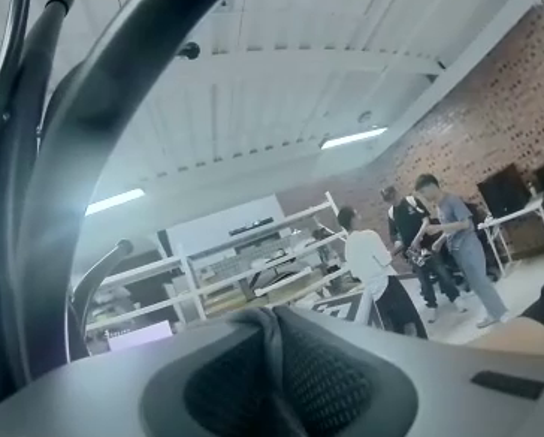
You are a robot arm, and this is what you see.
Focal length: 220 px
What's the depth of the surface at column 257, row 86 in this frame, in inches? About 72.4 in
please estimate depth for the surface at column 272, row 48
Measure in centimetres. About 149.6 cm
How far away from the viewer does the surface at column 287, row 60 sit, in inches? About 61.7 in
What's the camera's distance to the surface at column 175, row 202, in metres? About 3.005 m
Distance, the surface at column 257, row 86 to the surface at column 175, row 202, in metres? About 1.959 m
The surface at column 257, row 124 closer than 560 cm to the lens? Yes
